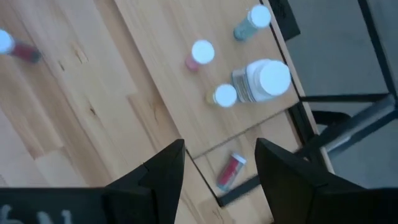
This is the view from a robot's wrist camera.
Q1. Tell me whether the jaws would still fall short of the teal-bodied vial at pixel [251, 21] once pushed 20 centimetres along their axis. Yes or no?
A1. No.

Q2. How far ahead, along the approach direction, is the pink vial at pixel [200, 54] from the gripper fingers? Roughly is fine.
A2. It's 14 centimetres.

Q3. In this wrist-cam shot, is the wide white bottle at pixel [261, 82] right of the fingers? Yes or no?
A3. Yes.

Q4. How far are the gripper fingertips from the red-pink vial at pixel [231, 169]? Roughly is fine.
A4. It's 25 centimetres.

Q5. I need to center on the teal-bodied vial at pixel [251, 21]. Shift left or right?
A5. Right, as far as I can tell.

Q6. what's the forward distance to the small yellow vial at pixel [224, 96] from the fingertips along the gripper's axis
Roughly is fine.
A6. Around 13 centimetres forward.

